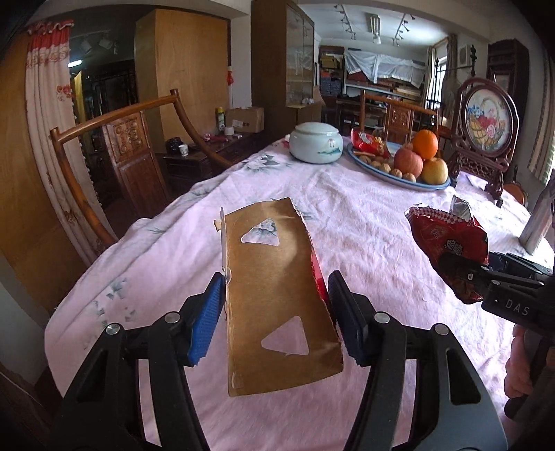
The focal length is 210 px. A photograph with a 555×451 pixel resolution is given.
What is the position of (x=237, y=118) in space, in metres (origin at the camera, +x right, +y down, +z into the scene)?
(-0.436, -1.148, 2.077)

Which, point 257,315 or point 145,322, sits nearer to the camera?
point 257,315

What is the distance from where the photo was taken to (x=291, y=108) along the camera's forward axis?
6.782 ft

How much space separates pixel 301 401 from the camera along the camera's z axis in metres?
0.127

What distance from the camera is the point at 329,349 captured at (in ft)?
0.315

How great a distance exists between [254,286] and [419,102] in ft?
16.899

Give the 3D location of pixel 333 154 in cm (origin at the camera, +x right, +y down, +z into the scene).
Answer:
(13.4, -16.9, 48.1)

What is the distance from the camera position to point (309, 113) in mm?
2357

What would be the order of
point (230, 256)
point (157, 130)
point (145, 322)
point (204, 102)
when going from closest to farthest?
point (230, 256) < point (145, 322) < point (157, 130) < point (204, 102)

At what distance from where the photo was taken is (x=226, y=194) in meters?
0.345

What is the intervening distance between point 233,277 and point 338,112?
396.5 cm

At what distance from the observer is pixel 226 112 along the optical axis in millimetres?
2074

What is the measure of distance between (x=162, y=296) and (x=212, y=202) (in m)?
0.170

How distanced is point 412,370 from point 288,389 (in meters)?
0.118

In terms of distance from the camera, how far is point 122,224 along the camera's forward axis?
5.635ft

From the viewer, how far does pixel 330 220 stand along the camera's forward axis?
31.7 centimetres

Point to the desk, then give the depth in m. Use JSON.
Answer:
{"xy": [364, 222], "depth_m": 0.308}

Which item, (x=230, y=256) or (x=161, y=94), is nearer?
(x=230, y=256)
